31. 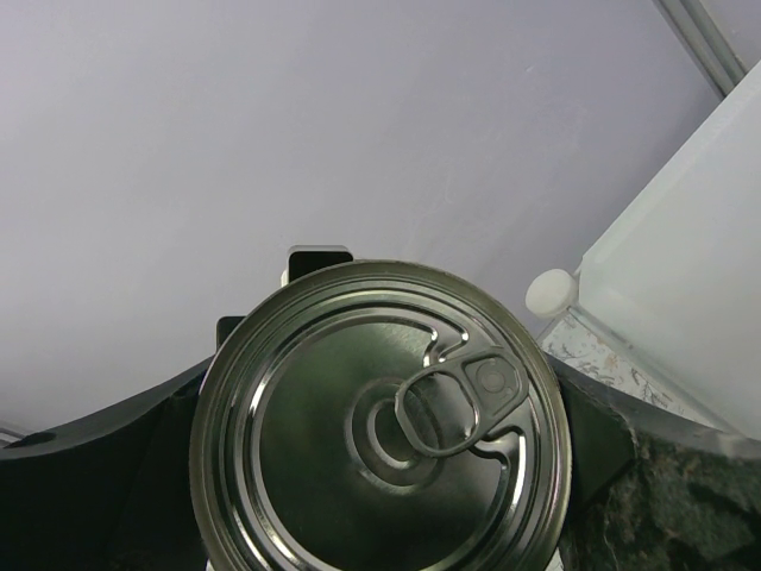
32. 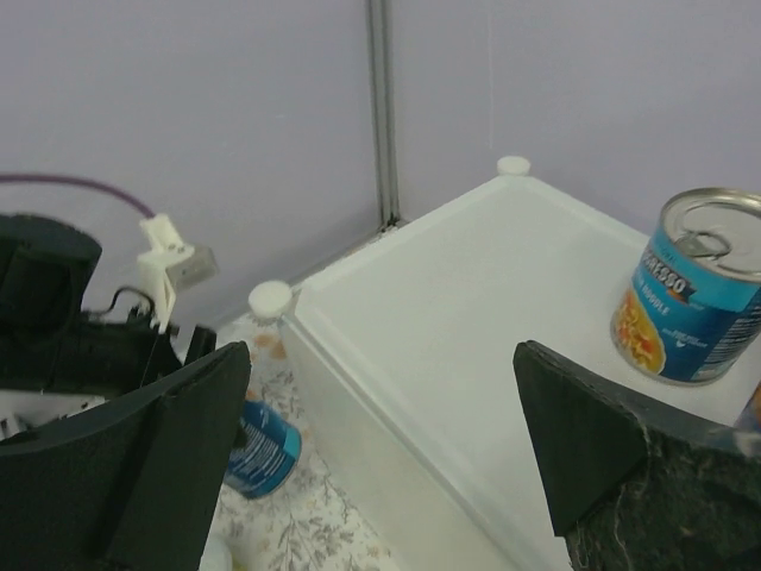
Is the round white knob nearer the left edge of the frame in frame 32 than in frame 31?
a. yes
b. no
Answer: a
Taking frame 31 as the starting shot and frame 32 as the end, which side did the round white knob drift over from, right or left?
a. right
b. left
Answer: a
